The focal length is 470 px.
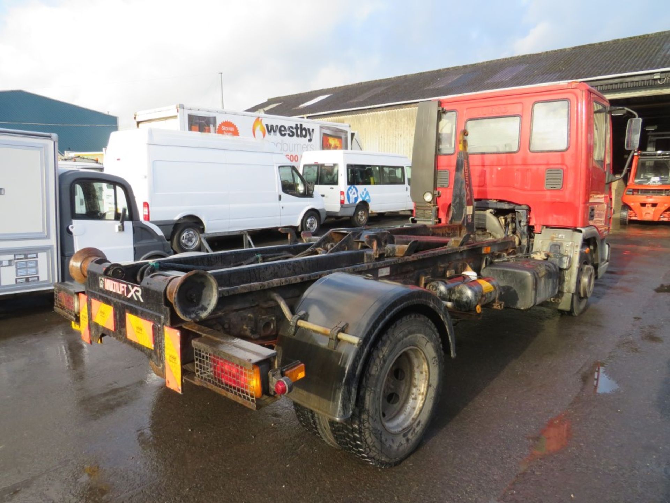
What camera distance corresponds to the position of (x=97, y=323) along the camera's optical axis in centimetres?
315

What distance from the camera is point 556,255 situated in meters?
5.71

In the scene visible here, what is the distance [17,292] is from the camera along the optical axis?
5.90 meters

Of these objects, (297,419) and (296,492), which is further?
(297,419)

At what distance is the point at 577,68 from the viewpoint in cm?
1956

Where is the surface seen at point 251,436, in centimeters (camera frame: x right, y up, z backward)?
(-58, -129, -326)

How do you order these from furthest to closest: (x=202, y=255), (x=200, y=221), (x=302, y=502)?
(x=200, y=221) > (x=202, y=255) > (x=302, y=502)

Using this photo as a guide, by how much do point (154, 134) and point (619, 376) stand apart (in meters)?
9.60

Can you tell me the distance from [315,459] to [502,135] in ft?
15.7

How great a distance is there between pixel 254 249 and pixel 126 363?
176cm

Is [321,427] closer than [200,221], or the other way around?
[321,427]

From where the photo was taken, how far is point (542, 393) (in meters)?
3.90

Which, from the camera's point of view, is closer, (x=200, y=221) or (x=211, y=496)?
(x=211, y=496)

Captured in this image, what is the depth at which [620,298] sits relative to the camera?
7.13 m

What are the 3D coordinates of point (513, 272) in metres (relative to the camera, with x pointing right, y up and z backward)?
(1.88, -0.22, -4.94)

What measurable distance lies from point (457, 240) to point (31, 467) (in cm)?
398

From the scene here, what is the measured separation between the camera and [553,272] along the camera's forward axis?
17.6ft

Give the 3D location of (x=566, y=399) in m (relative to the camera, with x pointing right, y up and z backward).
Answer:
(1.89, -1.20, -3.81)

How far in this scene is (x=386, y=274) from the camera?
389 cm

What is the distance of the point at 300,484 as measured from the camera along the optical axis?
2.72 meters

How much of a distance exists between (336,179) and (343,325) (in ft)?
45.7

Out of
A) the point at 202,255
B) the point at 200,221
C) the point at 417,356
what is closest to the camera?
the point at 417,356

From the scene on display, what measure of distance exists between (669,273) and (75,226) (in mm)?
10397
